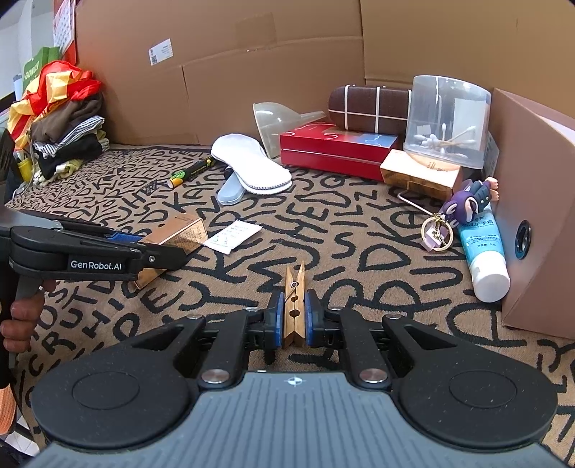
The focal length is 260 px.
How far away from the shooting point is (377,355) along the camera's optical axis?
6.5cm

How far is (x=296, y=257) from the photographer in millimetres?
211

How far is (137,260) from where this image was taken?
0.485 feet

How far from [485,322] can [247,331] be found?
0.15 meters

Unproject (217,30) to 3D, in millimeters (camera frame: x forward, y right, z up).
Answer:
(351, -134, 348)

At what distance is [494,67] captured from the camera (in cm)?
22.0

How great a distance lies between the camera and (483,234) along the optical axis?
0.600 ft

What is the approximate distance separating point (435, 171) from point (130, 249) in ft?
0.87

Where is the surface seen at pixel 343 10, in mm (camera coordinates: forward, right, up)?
(271, 66, 305)

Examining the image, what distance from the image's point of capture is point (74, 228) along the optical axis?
0.539 feet

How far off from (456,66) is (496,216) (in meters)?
0.20

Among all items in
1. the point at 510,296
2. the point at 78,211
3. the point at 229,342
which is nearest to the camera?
the point at 229,342

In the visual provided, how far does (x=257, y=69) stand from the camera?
0.38m

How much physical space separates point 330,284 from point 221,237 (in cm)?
11.6

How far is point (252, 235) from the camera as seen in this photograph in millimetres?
241

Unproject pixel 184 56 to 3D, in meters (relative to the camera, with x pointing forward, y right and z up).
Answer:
(0.405, -0.215, 0.341)

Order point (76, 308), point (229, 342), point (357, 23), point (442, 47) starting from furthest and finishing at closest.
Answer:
point (357, 23), point (442, 47), point (76, 308), point (229, 342)

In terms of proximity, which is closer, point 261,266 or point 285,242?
point 261,266

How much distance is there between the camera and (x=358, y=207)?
0.866 feet

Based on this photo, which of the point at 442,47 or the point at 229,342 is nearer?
the point at 229,342

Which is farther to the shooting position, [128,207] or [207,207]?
[128,207]

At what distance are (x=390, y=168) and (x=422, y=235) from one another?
8.9 centimetres

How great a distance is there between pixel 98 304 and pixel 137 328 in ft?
0.20
